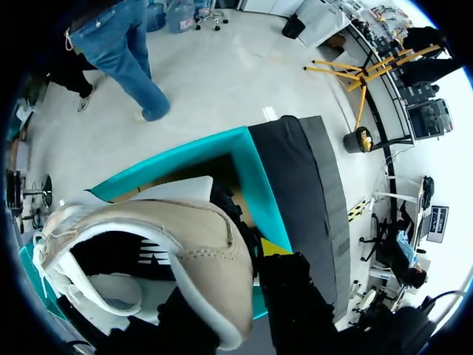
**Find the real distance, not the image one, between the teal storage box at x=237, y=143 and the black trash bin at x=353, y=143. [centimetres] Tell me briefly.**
About 155.1 cm apart.

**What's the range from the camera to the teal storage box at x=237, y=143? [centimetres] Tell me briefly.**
Close to 24.2 cm.

